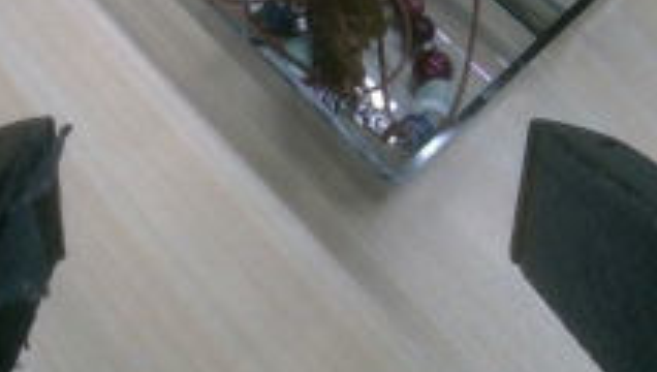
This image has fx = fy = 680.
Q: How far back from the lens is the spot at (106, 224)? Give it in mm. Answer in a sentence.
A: The z-distance from the camera to the spot at (106, 224) is 174mm.
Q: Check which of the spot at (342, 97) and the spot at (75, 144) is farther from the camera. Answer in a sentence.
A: Of the spot at (342, 97) and the spot at (75, 144), the more remote from the camera is the spot at (75, 144).
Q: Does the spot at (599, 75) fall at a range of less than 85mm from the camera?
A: No
